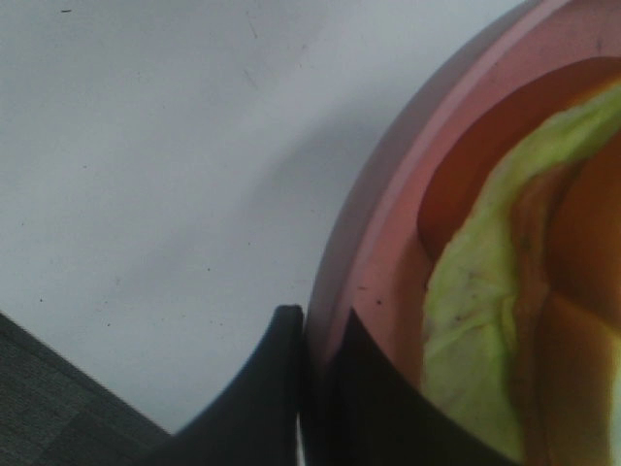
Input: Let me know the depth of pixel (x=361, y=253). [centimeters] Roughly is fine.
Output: 9
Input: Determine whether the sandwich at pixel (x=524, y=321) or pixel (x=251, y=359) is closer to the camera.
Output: pixel (x=251, y=359)
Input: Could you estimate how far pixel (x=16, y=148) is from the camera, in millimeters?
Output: 216
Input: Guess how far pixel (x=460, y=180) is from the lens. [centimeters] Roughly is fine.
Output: 12
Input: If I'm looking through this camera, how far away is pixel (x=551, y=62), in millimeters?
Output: 122
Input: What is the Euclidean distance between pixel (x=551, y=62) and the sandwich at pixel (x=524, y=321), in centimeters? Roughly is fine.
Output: 6
